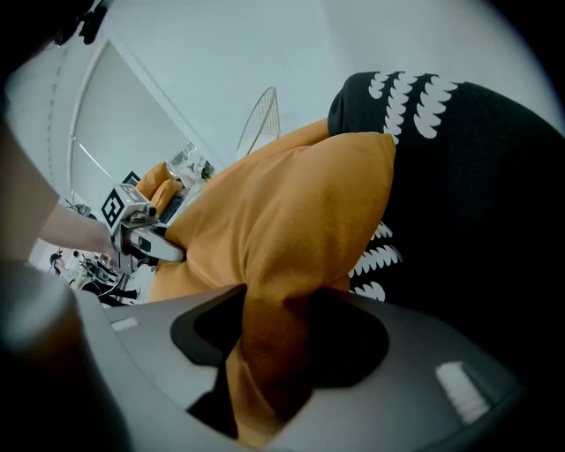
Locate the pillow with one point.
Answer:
(291, 212)

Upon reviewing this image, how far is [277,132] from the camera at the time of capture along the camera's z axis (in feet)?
2.696

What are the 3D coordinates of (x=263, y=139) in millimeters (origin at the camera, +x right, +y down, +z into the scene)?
(-130, -585, 821)

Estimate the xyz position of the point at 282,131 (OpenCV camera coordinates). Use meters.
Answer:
(0.003, -0.637, 0.795)

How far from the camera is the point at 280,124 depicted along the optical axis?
0.767 m

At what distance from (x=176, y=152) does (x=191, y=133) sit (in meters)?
0.412

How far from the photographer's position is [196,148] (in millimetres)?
1096

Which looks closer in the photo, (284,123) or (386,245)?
(386,245)

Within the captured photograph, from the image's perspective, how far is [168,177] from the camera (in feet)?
2.640

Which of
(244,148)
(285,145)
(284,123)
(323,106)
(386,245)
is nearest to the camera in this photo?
(386,245)

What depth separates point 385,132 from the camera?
0.174 m

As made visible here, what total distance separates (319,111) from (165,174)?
1.109m

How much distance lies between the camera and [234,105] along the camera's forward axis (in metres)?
0.804

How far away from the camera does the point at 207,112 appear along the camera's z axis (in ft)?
2.654

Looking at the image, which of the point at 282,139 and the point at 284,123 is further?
the point at 284,123

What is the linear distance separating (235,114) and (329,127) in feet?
3.140

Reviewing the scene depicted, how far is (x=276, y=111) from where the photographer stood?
731 mm

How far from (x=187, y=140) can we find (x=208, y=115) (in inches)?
17.55
